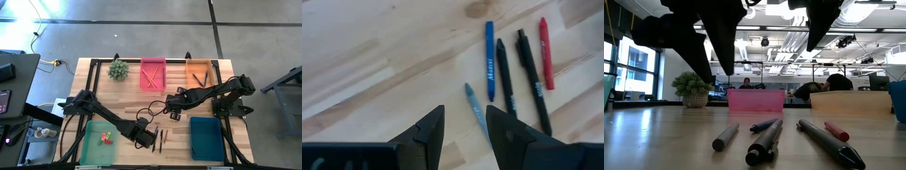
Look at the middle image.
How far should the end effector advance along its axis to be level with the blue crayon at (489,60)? ~7.5 cm
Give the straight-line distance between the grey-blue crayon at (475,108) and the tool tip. ~7.0 cm
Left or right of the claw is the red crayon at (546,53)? right
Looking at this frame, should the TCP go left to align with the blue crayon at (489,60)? no
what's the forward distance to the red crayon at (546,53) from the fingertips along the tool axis ~9.5 cm
